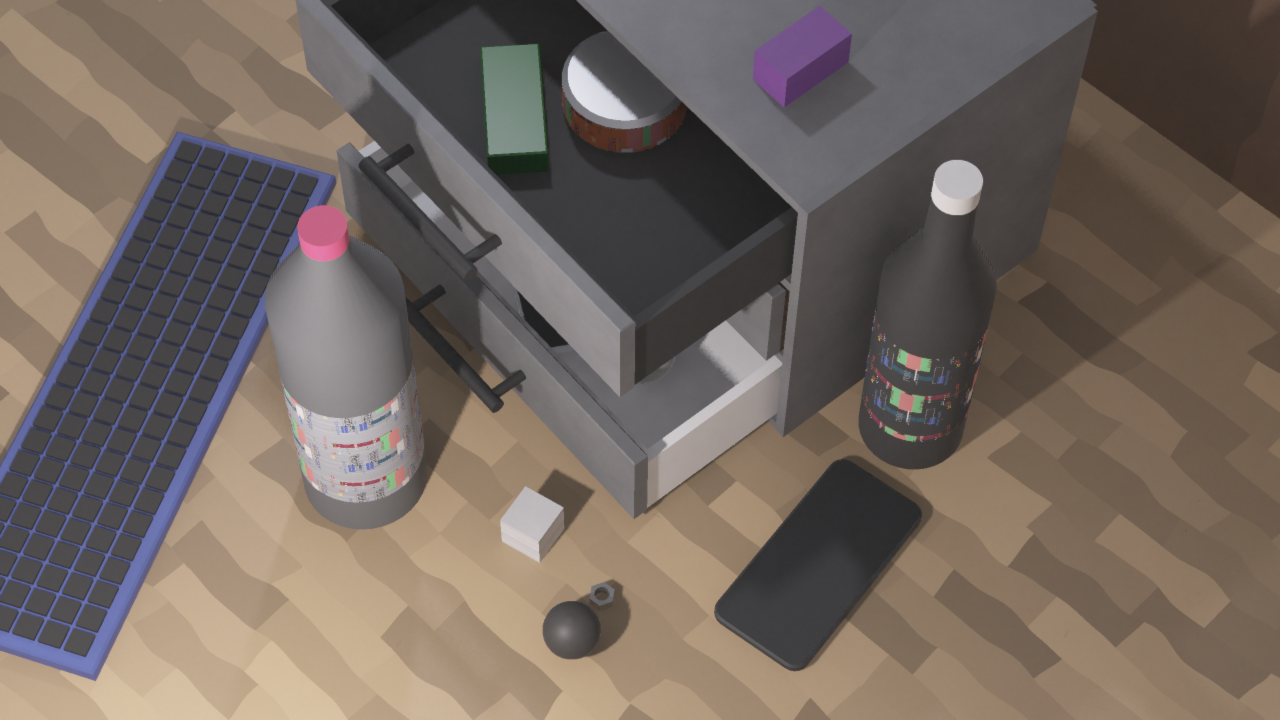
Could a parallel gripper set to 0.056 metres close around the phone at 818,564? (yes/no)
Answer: No
